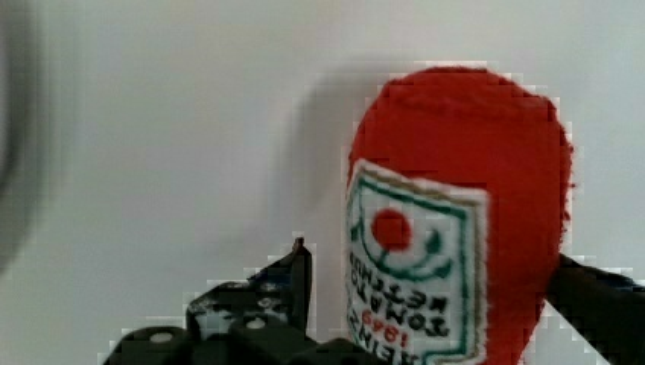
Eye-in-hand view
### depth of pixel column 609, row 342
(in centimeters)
12.9 centimeters

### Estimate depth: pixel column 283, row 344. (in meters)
0.093 meters

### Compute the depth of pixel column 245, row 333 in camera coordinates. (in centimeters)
9.6 centimeters

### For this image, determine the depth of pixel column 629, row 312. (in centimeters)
12.1 centimeters

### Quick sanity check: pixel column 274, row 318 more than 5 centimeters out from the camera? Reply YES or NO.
YES

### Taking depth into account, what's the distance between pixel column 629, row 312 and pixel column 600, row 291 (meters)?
0.011 meters

